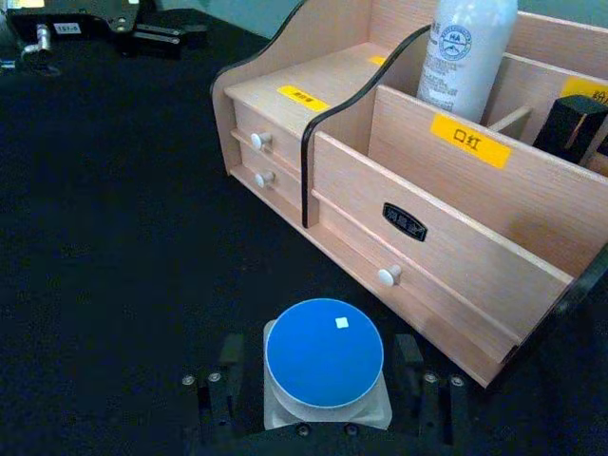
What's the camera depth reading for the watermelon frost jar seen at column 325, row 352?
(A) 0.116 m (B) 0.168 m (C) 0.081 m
B

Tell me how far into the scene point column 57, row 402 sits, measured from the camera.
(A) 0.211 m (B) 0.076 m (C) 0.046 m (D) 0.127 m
A

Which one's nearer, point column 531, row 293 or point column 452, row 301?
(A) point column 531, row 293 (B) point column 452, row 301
A

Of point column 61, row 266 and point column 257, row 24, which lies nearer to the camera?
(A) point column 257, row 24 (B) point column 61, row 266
B

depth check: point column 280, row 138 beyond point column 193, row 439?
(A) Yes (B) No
A

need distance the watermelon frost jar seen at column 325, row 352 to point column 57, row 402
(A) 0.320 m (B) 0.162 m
B

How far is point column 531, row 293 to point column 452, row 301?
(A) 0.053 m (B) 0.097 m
A

